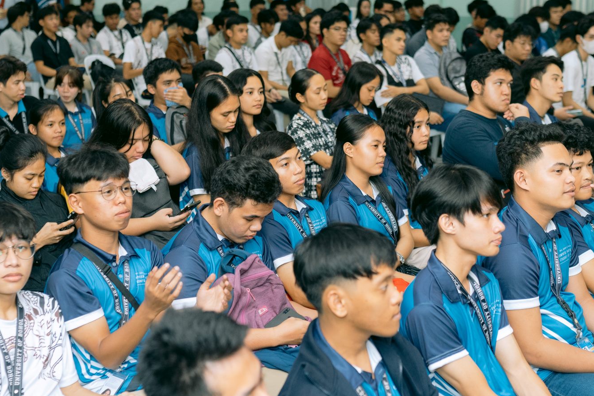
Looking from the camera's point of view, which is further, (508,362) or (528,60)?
(528,60)

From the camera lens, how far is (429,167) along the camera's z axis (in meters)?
4.19

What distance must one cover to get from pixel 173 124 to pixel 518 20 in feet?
16.8

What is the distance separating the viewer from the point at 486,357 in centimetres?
225

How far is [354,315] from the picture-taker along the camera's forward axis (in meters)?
1.82

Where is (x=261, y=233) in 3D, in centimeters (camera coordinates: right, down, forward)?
(-14, 13, 293)

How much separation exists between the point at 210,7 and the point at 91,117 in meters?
8.66

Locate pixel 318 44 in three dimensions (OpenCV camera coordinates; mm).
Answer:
(230, -1671, 8424)

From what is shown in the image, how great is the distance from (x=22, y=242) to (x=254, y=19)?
8606mm

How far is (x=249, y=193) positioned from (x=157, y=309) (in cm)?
56

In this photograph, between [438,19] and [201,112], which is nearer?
[201,112]

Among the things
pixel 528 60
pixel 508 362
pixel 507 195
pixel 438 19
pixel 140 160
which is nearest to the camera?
pixel 508 362

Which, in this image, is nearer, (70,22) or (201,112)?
(201,112)

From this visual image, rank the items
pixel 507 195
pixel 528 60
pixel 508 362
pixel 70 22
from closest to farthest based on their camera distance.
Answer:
pixel 508 362, pixel 507 195, pixel 528 60, pixel 70 22

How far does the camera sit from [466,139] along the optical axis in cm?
423

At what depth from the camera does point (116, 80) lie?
459 centimetres

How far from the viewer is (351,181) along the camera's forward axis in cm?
333

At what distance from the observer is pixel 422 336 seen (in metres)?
2.10

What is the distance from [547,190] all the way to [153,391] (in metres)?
1.64

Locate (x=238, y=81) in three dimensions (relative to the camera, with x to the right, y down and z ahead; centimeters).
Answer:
(-33, -65, 431)

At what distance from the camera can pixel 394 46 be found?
241 inches

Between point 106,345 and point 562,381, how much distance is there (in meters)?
1.41

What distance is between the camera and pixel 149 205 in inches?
137
